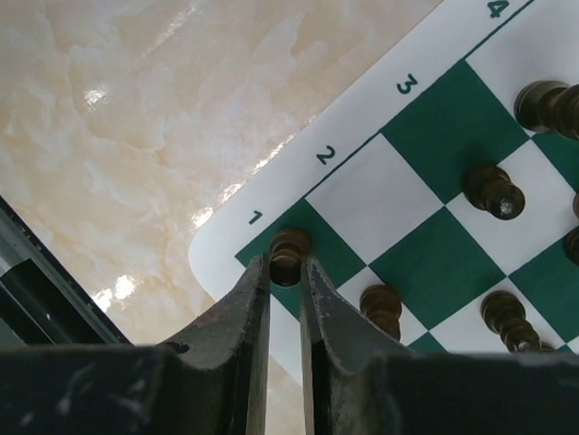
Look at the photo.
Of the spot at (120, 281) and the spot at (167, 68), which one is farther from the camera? the spot at (120, 281)
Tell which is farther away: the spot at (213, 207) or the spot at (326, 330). the spot at (213, 207)
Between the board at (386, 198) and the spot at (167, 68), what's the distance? 95 mm
